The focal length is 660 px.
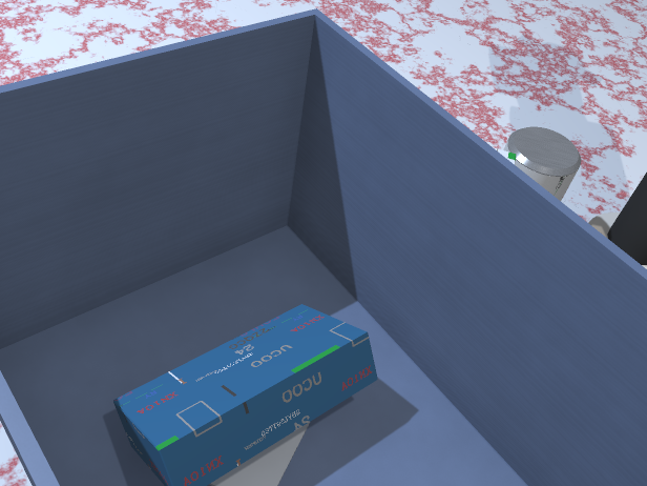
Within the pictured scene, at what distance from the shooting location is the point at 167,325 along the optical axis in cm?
54.4

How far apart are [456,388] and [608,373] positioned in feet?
0.49

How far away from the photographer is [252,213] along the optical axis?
595 mm

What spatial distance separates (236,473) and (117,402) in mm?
98

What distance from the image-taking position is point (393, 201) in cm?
49.3

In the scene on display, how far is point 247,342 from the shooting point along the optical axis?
0.49 metres

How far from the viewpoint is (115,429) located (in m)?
0.48

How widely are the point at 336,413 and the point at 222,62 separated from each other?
0.896 feet

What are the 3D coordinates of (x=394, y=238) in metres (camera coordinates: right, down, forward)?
(0.055, -0.004, 0.509)

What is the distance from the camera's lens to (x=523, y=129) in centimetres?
59.7

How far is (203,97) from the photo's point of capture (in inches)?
18.57

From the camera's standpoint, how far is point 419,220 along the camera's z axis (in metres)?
0.48

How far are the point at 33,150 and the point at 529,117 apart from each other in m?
0.62

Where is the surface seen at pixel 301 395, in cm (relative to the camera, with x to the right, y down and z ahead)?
(-1.5, 10.3, 44.2)

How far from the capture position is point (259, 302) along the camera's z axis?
0.57m

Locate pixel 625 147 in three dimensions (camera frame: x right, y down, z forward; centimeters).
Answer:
(37.2, -11.7, 81.7)

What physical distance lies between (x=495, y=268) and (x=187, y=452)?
0.746 feet
